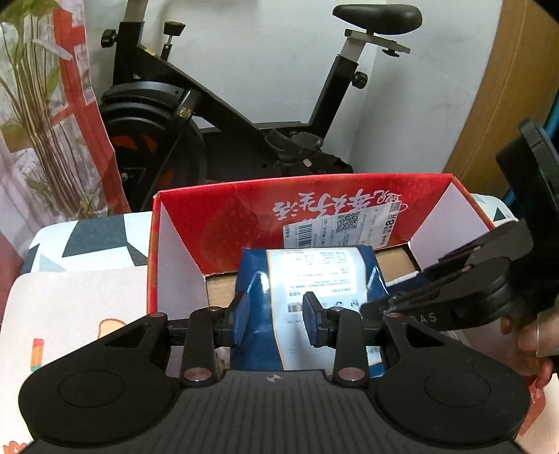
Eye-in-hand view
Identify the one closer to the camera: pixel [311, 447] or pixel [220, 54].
pixel [311, 447]
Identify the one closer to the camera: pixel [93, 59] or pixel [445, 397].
pixel [445, 397]
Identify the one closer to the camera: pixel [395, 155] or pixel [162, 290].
pixel [162, 290]
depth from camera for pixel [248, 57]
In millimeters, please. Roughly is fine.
756
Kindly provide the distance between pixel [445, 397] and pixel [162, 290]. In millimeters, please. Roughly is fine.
148
